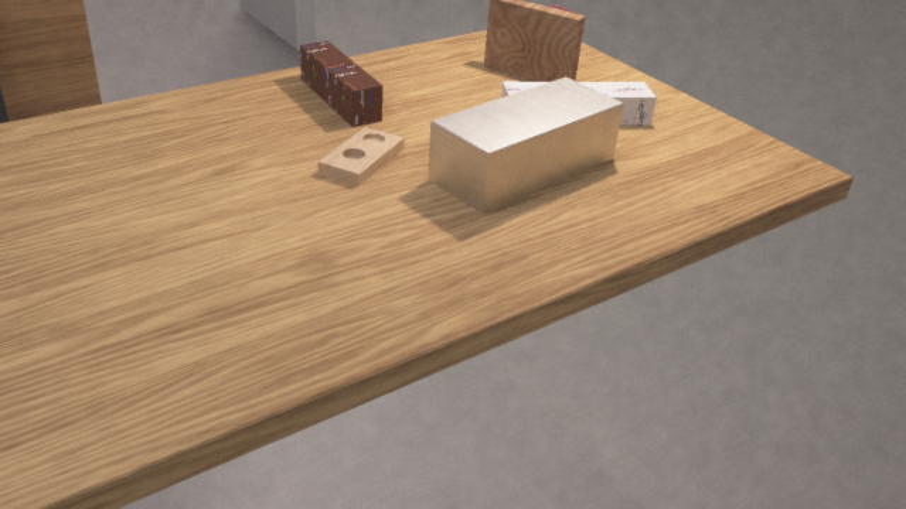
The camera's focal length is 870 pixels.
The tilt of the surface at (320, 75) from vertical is 1 degree.
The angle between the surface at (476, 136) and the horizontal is 1 degree.
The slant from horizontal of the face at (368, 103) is 90 degrees.
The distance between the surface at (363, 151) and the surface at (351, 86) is 4 inches.
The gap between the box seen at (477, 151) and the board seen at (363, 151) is 2 inches.
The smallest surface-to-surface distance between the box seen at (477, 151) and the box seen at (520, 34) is 5 inches.
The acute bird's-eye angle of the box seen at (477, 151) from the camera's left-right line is 41 degrees.
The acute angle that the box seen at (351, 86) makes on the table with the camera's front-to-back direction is 34 degrees.
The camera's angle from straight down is 56 degrees.
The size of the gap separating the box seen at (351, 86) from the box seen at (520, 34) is 8 inches.
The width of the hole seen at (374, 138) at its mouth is 1 inch.
